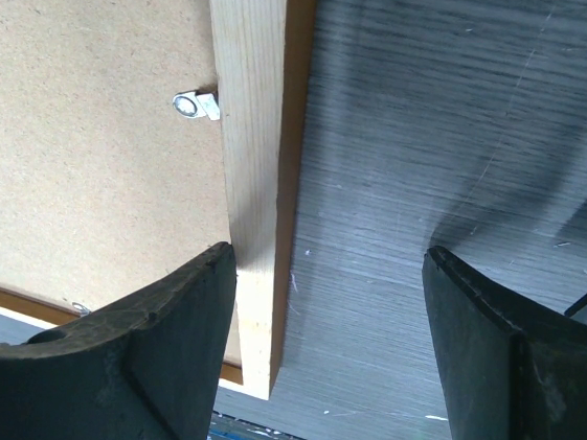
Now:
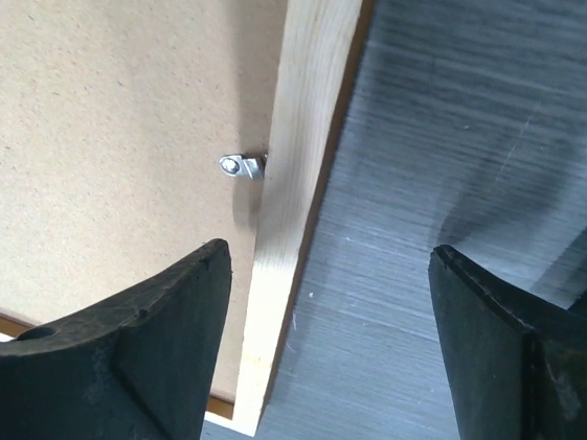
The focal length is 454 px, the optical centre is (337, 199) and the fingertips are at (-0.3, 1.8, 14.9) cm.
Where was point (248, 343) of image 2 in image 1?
[242, 309]
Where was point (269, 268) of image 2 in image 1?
[247, 225]
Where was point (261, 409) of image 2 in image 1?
[269, 374]
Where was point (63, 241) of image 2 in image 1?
[34, 209]
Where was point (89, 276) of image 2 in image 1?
[71, 245]
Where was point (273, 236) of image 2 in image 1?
[244, 187]
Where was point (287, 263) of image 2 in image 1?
[266, 218]
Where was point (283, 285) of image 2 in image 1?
[267, 245]
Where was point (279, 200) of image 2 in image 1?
[242, 140]
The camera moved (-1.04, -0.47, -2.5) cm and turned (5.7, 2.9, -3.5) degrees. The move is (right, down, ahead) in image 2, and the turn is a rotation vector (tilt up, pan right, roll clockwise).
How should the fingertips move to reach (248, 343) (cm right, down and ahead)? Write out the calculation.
Match in image 1: (242, 309)
Lens distortion: small
Without the rotation = (242, 309) rotated by (-5.7, -2.9, 3.5) degrees = (206, 353)
Shift in x = 206 - 248 = -42 px
Pixels from centre = 206 - 337 = -131 px
Depth = (focal length * move right - pixels from centre * move ahead) / shift = (454 * (-1.04) - (-131) * (-2.5)) / (-42) = (-472.16 - 327.5) / (-42) = -799.66 / (-42) = 19.0 cm
Right of the camera = (x - centre x) * depth / focal length = (248 - 337) * 19.0 / 454 = -3.7 cm
Down from the camera = (y - centre y) * depth / focal length = (343 - 199) * 19.0 / 454 = 6.0 cm
From the fingertips = (right, down, depth) - fingertips = (-3.7, 6.0, 19.0) - (-0.3, 1.8, 14.9) = (-3.4, 4.2, 4.1) cm
If I closed now, would that point be between the fingertips? no
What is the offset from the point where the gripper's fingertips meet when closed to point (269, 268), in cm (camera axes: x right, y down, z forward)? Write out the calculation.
Match in image 1: (247, 225)
Lens distortion: small
Without the rotation = (247, 225) rotated by (-5.7, -2.9, 3.5) degrees = (219, 265)
Shift in x = 219 - 269 = -50 px
Pixels from centre = 219 - 337 = -118 px
Depth = (focal length * move right - pixels from centre * move ahead) / shift = (454 * (-1.04) - (-118) * (-2.5)) / (-50) = (-472.16 - 295) / (-50) = -767.16 / (-50) = 15.3 cm
Right of the camera = (x - centre x) * depth / focal length = (269 - 337) * 15.3 / 454 = -2.3 cm
Down from the camera = (y - centre y) * depth / focal length = (268 - 199) * 15.3 / 454 = 2.3 cm
From the fingertips = (right, down, depth) - fingertips = (-2.3, 2.3, 15.3) - (-0.3, 1.8, 14.9) = (-2.0, 0.5, 0.4) cm
If I closed now, would that point be between the fingertips? maybe
